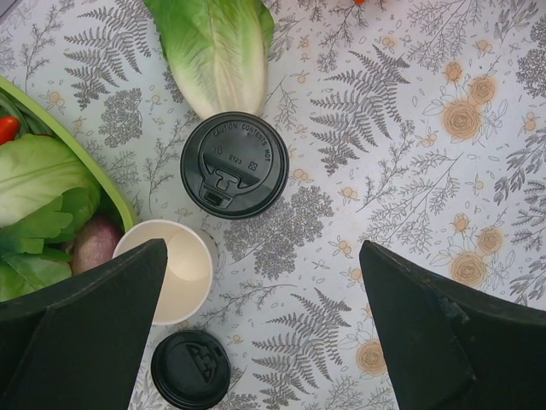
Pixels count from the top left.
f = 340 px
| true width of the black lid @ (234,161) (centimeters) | 8.7 |
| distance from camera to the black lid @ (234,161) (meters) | 0.269 |
